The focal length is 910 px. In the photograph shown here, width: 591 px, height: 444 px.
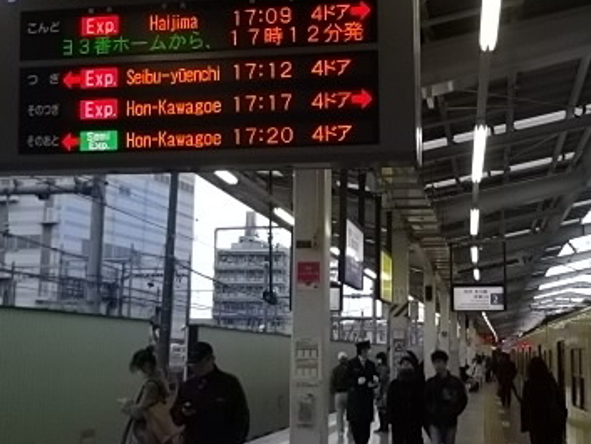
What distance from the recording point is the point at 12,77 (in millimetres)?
5544

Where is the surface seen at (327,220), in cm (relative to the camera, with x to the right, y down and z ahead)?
(27, -1, 775)

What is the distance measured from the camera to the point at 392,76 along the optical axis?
513 centimetres

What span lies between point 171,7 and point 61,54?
720 millimetres

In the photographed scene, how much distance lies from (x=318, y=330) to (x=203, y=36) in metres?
2.99

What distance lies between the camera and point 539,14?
10062 millimetres

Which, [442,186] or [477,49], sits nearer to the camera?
[477,49]

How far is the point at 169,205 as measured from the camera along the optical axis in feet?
50.9

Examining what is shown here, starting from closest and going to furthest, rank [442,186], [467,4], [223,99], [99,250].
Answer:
[223,99], [467,4], [99,250], [442,186]

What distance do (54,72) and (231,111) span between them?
1.13 m

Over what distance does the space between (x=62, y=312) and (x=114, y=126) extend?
180 inches

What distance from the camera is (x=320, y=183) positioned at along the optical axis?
25.3 ft

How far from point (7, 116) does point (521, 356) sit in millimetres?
22352

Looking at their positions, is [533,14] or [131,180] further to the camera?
[131,180]

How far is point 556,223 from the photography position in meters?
25.6

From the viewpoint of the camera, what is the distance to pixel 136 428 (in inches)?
286

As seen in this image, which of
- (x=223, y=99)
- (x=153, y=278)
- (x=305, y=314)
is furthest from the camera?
(x=153, y=278)

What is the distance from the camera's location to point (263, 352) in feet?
54.6

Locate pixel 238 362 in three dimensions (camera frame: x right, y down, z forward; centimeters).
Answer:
(-94, 235, 1539)

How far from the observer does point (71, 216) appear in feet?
72.5

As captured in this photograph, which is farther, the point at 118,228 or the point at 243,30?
the point at 118,228

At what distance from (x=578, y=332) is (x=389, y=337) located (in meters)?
6.57

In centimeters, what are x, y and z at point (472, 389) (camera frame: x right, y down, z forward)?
(712, 672, 3647)
